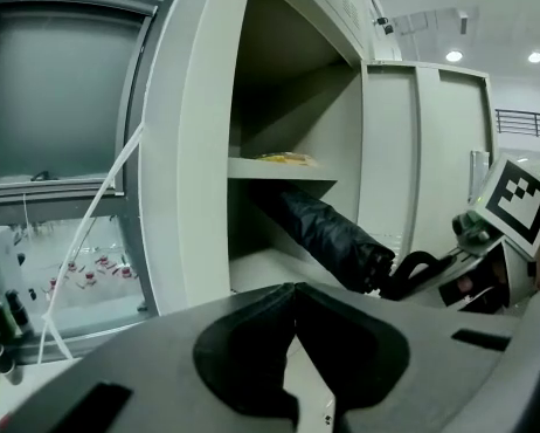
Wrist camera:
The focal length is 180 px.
How far from the camera would you say the umbrella at (324, 232) is? I need it in centimeters.
Around 20 cm.
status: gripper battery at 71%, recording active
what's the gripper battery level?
71%
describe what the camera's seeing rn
A wrist or gripper camera view of an open, light-coloured cabinet with shelves and a folded umbrella sticking out, next to a glass-fronted enclosure, with a second gripper-like device carrying a black-and-white marker on the right.
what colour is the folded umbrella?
black
